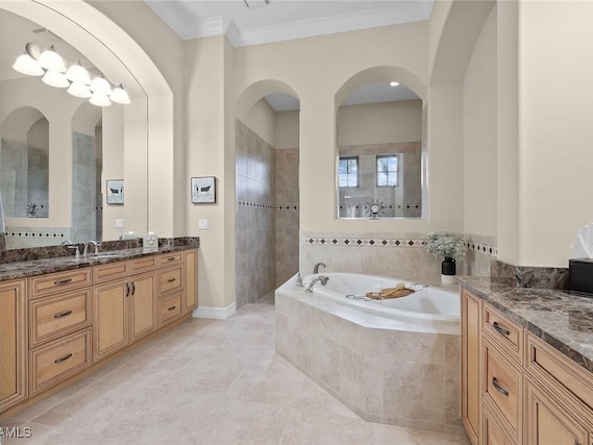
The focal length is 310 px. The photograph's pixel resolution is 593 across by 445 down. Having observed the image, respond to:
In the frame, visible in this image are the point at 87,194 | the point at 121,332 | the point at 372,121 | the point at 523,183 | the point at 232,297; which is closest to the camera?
the point at 523,183

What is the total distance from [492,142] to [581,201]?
103 centimetres

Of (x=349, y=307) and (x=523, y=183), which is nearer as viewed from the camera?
(x=523, y=183)

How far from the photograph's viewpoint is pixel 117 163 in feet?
10.7

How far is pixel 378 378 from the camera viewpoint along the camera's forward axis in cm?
171

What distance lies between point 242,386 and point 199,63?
132 inches

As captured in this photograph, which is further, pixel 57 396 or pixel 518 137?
pixel 57 396

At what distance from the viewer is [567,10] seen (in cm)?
141

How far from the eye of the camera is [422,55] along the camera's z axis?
3202 mm

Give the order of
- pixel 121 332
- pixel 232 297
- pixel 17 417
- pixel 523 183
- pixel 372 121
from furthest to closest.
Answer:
pixel 372 121
pixel 232 297
pixel 121 332
pixel 17 417
pixel 523 183

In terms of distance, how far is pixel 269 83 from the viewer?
3721 millimetres

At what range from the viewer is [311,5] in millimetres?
3156

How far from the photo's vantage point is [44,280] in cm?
184

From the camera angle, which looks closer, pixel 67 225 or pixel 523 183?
pixel 523 183

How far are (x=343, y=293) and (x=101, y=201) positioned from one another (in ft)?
8.40

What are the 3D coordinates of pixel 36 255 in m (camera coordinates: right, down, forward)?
(-1.92, 0.25, 2.29)

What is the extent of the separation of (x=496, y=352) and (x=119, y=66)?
12.5 ft

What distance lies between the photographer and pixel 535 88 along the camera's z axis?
1.43 metres

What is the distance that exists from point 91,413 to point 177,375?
0.55 m

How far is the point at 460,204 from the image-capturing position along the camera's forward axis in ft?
10.3

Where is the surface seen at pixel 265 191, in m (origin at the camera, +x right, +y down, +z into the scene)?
(-0.50, -0.49, 4.93)

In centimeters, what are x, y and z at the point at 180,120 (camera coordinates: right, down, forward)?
(-132, -116, 355)

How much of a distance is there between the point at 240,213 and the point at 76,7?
94.5 inches
